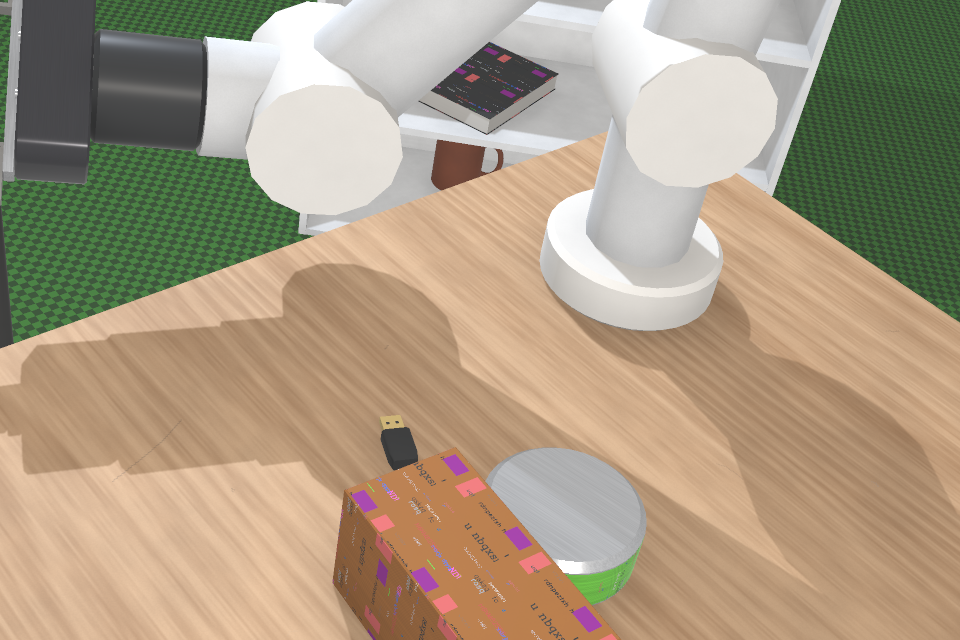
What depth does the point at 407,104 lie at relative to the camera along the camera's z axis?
2.532ft

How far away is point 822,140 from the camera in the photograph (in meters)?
2.821

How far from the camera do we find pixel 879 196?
268.2cm

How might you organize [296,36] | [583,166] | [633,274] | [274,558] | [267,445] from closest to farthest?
[274,558] → [267,445] → [296,36] → [633,274] → [583,166]

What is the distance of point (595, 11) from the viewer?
6.767ft

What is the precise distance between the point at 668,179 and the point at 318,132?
20.4 centimetres

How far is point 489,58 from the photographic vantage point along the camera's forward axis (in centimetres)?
230.9

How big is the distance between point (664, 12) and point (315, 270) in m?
0.268

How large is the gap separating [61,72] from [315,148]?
0.143m

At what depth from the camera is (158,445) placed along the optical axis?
71.2 centimetres

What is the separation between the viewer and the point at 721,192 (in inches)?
39.00

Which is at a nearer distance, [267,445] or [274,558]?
[274,558]

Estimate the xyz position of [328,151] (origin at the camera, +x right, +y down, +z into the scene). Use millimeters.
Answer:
(-86, -96, 761)

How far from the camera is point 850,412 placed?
82.0cm

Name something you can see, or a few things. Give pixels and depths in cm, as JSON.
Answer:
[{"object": "can", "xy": [576, 515], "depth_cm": 67.2}]

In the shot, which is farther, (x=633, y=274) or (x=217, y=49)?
(x=633, y=274)

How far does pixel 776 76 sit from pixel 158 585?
1.805 m

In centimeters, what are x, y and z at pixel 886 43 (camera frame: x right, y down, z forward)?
(97.9, -66.6, 323.2)
